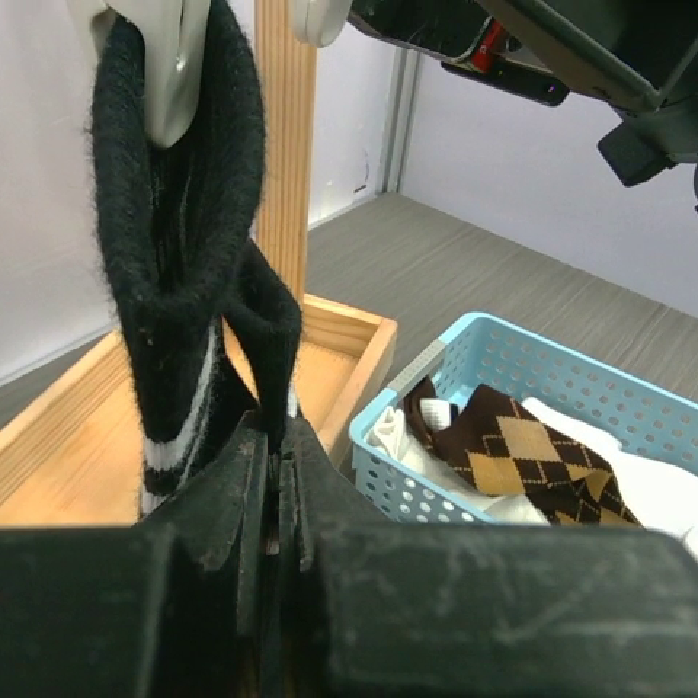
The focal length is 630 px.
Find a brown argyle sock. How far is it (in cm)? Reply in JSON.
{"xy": [502, 450], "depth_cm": 47.0}
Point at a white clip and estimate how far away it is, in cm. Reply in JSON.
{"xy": [172, 28], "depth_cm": 9.1}
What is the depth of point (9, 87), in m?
0.51
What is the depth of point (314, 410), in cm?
57.9
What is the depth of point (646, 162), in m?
0.25
